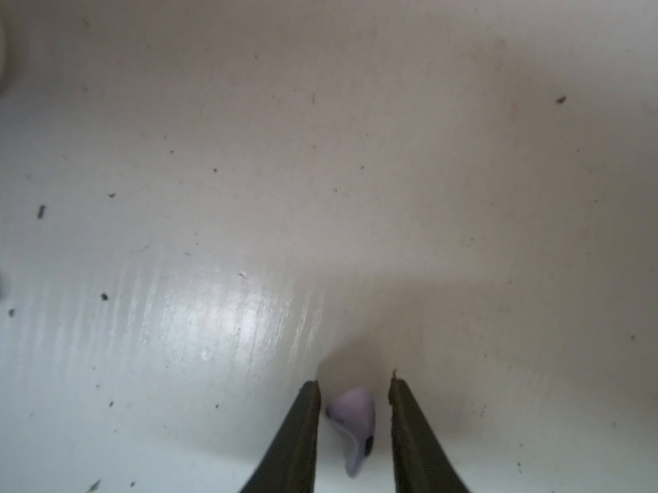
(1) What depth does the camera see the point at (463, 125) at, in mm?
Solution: roughly 88 millimetres
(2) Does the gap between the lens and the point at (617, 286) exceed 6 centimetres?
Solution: yes
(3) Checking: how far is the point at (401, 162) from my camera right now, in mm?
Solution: roughly 90 millimetres
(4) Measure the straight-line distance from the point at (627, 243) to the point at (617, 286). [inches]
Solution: roughly 0.6 inches
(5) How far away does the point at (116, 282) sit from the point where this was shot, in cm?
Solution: roughly 9.8 centimetres
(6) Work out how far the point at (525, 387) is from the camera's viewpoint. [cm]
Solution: roughly 9.9 centimetres
